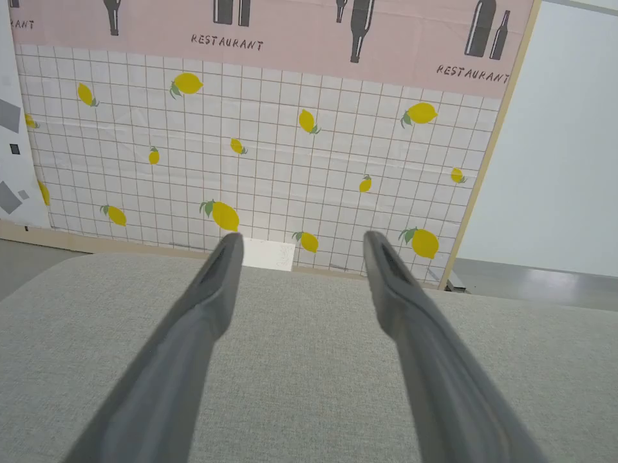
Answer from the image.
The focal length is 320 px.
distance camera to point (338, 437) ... 237 mm
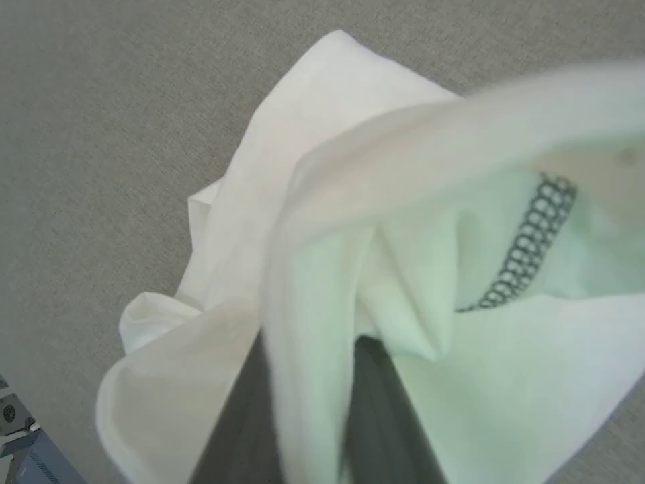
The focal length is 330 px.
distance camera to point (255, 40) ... 175 mm
